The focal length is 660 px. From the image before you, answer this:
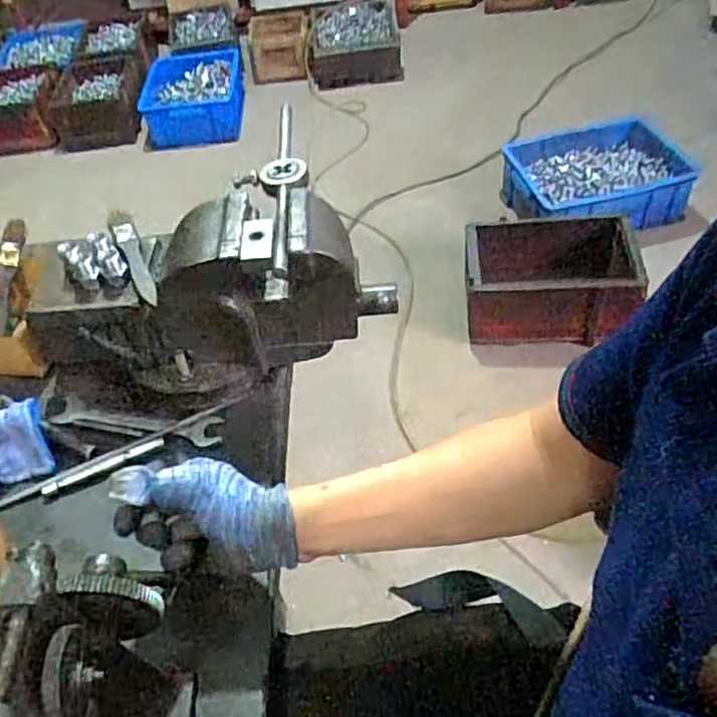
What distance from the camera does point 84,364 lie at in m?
0.666

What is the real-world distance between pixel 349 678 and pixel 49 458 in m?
0.326

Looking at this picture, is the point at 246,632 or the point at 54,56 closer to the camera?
the point at 246,632

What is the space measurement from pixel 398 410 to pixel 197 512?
101.3 cm

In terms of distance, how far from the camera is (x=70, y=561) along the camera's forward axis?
0.536 metres

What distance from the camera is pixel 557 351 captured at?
1477mm

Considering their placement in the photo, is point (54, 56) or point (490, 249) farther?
point (54, 56)

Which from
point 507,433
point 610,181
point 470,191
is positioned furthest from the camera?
point 470,191

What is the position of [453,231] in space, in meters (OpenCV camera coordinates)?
(0.274, -0.367, 1.923)

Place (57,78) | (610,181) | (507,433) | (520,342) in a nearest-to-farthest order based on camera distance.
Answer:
(507,433), (520,342), (610,181), (57,78)

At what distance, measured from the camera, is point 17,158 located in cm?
235.9

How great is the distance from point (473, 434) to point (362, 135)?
2.075 metres

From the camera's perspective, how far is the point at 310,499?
18.07 inches

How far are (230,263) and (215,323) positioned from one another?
7.3 centimetres

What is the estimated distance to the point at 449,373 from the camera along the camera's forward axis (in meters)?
1.476

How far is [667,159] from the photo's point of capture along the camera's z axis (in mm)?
1801

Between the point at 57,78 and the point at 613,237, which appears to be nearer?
the point at 613,237

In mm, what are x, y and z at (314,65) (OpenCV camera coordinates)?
(-168, -1125, 2555)

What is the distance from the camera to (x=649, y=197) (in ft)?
5.451

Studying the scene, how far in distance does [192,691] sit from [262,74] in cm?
263.7

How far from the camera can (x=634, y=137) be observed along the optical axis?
6.148 feet

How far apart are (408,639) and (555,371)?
3.274 feet

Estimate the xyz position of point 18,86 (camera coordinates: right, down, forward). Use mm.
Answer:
(-1251, -999, 2446)
